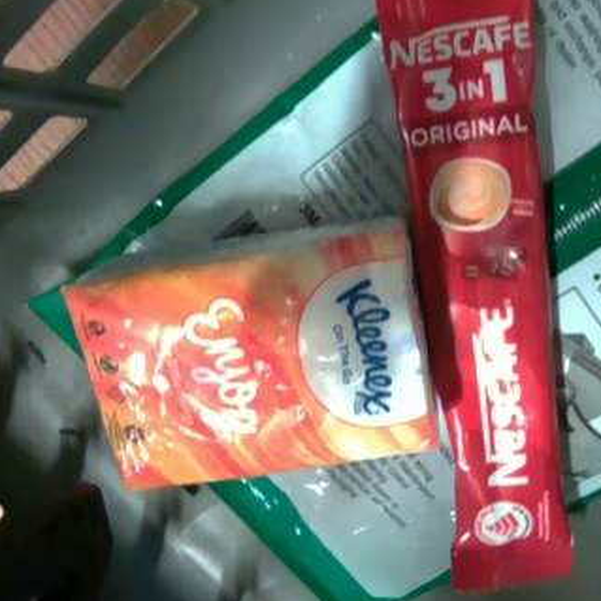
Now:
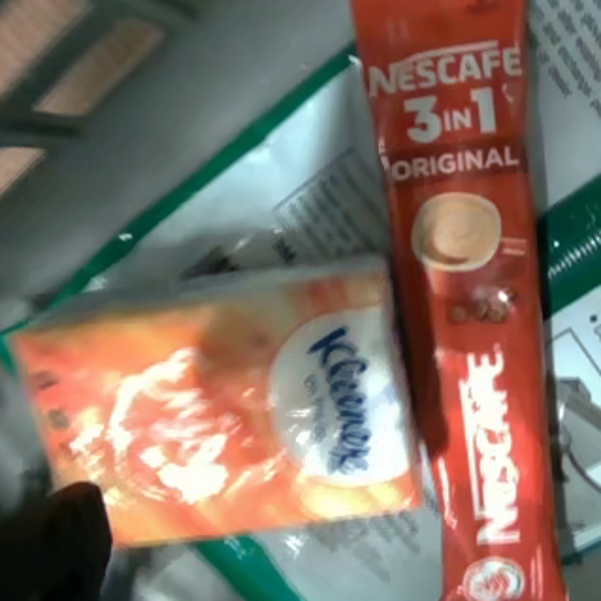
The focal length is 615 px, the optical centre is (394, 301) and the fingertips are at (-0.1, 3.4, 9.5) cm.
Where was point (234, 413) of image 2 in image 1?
[267, 359]
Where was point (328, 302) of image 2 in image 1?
[355, 256]
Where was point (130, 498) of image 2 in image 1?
[170, 441]
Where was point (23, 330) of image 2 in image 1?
[74, 285]
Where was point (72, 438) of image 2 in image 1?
[121, 381]
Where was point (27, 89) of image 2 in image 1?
[81, 59]
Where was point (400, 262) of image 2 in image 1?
[418, 223]
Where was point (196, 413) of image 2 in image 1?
[233, 359]
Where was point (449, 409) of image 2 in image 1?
[462, 361]
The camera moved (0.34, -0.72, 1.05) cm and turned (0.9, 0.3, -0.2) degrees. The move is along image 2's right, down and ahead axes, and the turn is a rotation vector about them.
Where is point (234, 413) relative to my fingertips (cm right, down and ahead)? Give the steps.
Match in image 1: (267, 359)
Lens distortion: small
Without the rotation = (267, 359) rotated by (-0.9, -0.3, 0.2) degrees = (263, 368)
Parallax in y = 368 − 413 = -45 px
Pixels from centre = 368 − 301 = 67 px
Depth = (focal length × move down − pixels from centre × move ahead) / parallax = (615 × (-0.72) − 67 × 1.05) / (-45) = (-442.8 − 70.35) / (-45) = -513.15 / (-45) = 11.4 cm
Right of the camera = (x − centre x) × depth / focal length = (234 − 394) × 11.4 / 615 = -3.0 cm
Down from the camera = (y − centre y) × depth / focal length = (413 − 301) × 11.4 / 615 = 2.1 cm
From the fingertips = (right, down, depth) − fingertips = (-3.0, 2.1, 11.4) − (-0.1, 3.4, 9.5) = (-2.9, -1.3, 1.9) cm
Between the fingers? no
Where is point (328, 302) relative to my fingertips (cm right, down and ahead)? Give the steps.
Match in image 1: (355, 256)
Lens distortion: small
Without the rotation = (355, 256) rotated by (-0.9, -0.3, 0.2) degrees = (352, 266)
Parallax in y = 266 − 302 = -36 px
Pixels from centre = 266 − 301 = -35 px
Depth = (focal length × move down − pixels from centre × move ahead) / parallax = (615 × (-0.72) − (-35) × 1.05) / (-36) = (-442.8 − (-36.75)) / (-36) = -406.05 / (-36) = 11.3 cm
Right of the camera = (x − centre x) × depth / focal length = (328 − 394) × 11.3 / 615 = -1.2 cm
Down from the camera = (y − centre y) × depth / focal length = (302 − 301) × 11.3 / 615 = 0.0 cm
From the fingertips = (right, down, depth) − fingertips = (-1.2, 0.0, 11.3) − (-0.1, 3.4, 9.5) = (-1.1, -3.4, 1.8) cm
Between the fingers? no
